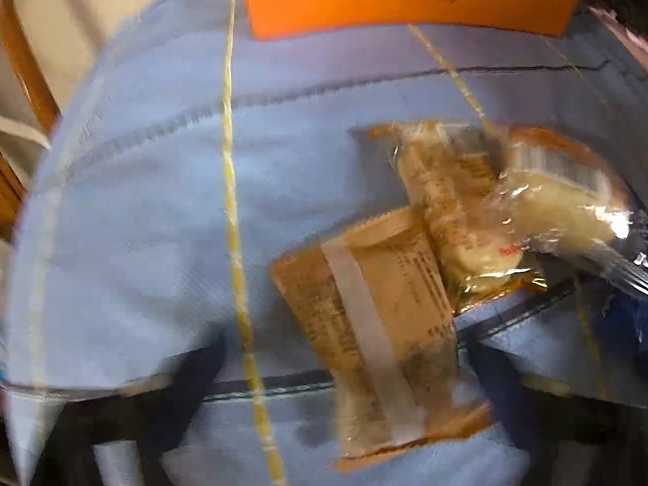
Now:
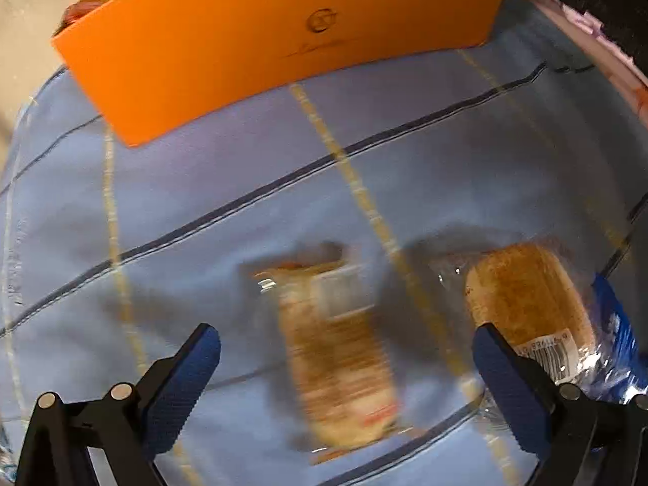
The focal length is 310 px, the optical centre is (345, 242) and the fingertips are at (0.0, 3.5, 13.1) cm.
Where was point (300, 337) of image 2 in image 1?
[430, 166]
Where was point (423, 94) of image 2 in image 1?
[513, 55]
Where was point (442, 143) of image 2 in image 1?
[529, 86]
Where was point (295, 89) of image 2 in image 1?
[411, 27]
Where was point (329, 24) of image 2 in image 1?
out of view
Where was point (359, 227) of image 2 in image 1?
[470, 115]
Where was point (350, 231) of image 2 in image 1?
[463, 116]
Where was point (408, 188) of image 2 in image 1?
[503, 102]
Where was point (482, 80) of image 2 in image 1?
[559, 58]
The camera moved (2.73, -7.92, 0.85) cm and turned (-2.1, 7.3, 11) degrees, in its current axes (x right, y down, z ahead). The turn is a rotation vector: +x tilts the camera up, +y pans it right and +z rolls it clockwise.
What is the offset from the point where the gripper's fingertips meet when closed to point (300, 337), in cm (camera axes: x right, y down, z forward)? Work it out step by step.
In image 1: (430, 166)
Lens distortion: small
Without the rotation = (430, 166) rotated by (2.1, -7.3, -11) degrees = (373, 145)
Disparity in y = 145 - 337 = -192 px
Pixels from centre = 145 - 242 = -97 px
Depth = (focal length * move down - pixels from centre * move ahead) / disparity = (310 * (-7.92) - (-97) * 0.85) / (-192) = (-2455.2 - (-82.45)) / (-192) = -2372.75 / (-192) = 12.4 cm
Right of the camera: about -1.9 cm
Down from the camera: about 4.0 cm
From the fingertips = (right, down, depth) - fingertips = (-1.9, 4.0, 12.4) - (0.0, 3.5, 13.1) = (-1.9, 0.5, -0.7) cm
Between the fingers? yes
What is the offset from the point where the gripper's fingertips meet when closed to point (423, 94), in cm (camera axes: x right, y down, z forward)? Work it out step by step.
In image 1: (513, 55)
Lens distortion: too large to triangulate
Estimated depth: about 18.7 cm
Right of the camera: about 5.2 cm
Down from the camera: about -10.0 cm
From the fingertips = (right, down, depth) - fingertips = (5.2, -10.0, 18.7) - (0.0, 3.5, 13.1) = (5.2, -13.5, 5.6) cm
Between the fingers? no
